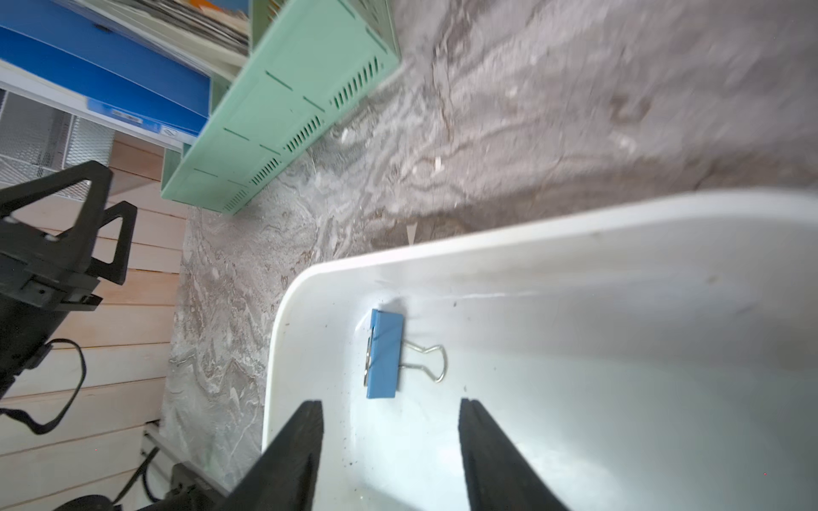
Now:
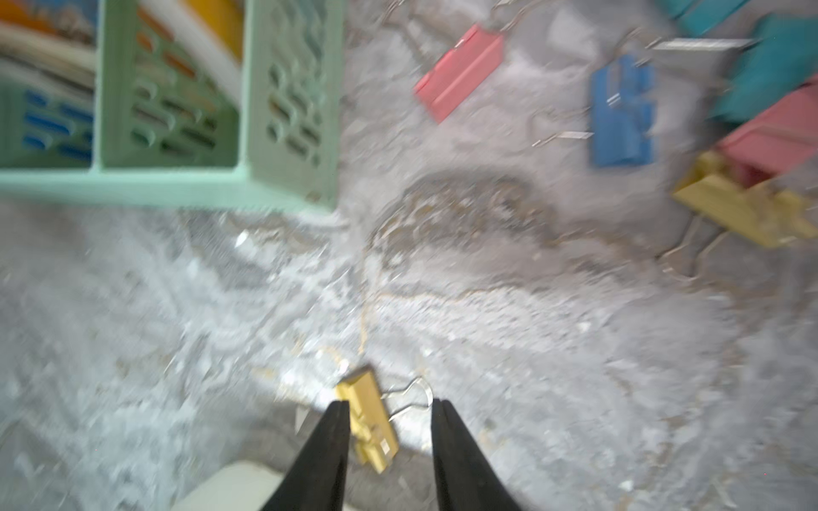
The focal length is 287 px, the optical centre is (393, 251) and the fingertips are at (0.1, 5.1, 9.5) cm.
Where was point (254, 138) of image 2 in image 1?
out of view
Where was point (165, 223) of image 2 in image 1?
[300, 164]
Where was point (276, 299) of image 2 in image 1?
[374, 154]
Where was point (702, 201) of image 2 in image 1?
out of view
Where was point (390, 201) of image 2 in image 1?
[440, 18]
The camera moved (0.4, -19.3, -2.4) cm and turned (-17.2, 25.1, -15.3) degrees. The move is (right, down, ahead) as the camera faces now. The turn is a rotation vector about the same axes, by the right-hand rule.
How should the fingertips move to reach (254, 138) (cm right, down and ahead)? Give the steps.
Match in image 1: out of view, so can't triangulate
Depth by eye: about 12.1 cm
Right of the camera: about -5.8 cm
Down from the camera: about -4.5 cm
From the fingertips = (right, down, depth) - fingertips = (-5.8, -4.5, 12.1) - (0.1, 5.1, 9.5) = (-5.9, -9.6, 2.6) cm
Would the fingertips close on that exact spot? no
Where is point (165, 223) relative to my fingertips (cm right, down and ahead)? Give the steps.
Match in image 1: (300, 164)
Lens distortion: small
Corrected for the turn = (300, 164) rotated by (17.2, -25.1, 15.3) degrees = (145, -50)
Parallax in y = -50 - 223 = -273 px
Pixels from centre = -50 - 251 = -301 px
Depth = (focal length * move down - pixels from centre * move ahead) / parallax = (287 * (-19.3) - (-301) * (-2.4)) / (-273) = (-5539.1 - 722.4) / (-273) = -6261.5 / (-273) = 22.9 cm
Right of the camera = (x - centre x) * depth / focal length = (165 - 393) * 22.9 / 287 = -18.2 cm
Down from the camera = (y - centre y) * depth / focal length = (223 - 251) * 22.9 / 287 = -2.2 cm
From the fingertips = (right, down, depth) - fingertips = (-18.2, -2.2, 22.9) - (0.1, 5.1, 9.5) = (-18.3, -7.3, 13.4) cm
Would the fingertips close on that exact spot? no
